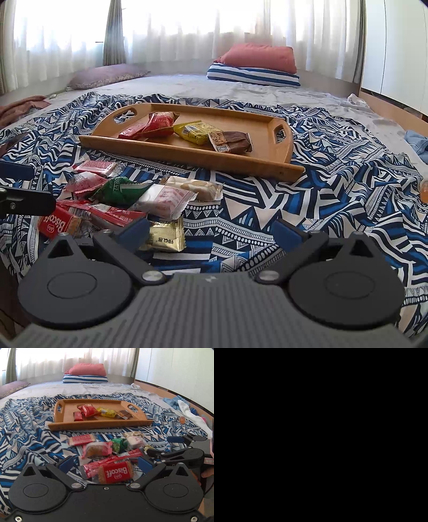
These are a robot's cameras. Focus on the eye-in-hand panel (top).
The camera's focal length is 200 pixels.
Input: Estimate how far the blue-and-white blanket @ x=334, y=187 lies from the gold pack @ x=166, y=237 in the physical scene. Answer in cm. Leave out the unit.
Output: 21.3
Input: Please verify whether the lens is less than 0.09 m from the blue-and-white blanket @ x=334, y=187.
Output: no
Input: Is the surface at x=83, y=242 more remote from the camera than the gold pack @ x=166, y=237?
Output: no
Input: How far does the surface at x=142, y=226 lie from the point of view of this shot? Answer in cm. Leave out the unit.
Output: 11.1
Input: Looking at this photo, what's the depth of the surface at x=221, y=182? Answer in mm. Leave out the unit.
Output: 249
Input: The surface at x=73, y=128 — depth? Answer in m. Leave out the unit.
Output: 0.341
